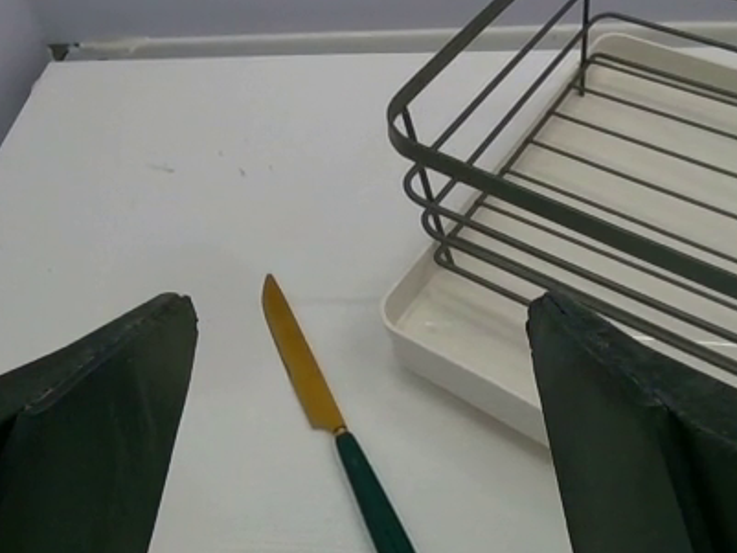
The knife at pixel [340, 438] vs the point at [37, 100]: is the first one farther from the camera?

no

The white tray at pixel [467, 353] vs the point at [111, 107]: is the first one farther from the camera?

no

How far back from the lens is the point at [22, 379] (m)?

It's 0.100 m away.

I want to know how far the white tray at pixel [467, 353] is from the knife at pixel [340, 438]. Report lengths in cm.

Straight line: 7.3 cm.

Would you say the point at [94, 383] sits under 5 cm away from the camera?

no

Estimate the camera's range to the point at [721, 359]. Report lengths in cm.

Depth: 33.0 cm.

